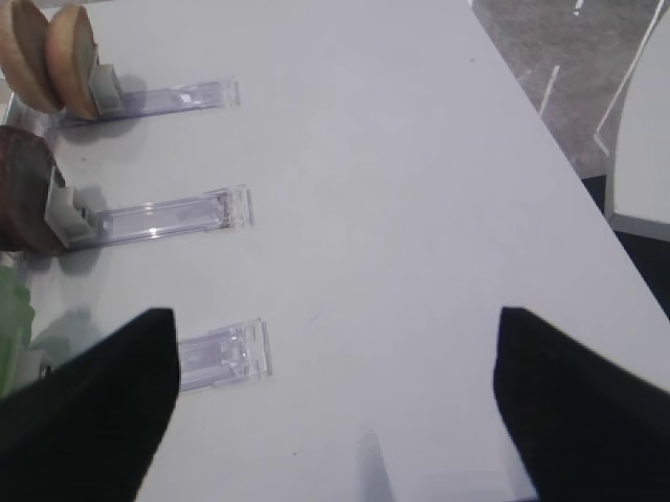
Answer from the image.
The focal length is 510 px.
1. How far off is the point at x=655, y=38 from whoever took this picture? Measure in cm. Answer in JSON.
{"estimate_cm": 63.3}
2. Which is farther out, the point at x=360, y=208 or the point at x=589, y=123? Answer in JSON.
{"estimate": "point at x=589, y=123"}
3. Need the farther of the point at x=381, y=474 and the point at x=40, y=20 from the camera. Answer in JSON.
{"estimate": "point at x=40, y=20"}
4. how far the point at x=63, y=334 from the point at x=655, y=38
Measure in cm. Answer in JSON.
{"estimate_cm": 71.4}
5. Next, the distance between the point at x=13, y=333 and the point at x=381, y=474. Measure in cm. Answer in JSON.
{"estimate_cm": 22.2}
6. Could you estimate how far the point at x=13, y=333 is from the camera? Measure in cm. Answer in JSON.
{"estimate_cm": 28.8}
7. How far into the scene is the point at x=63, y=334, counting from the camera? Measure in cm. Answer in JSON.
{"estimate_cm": 35.2}
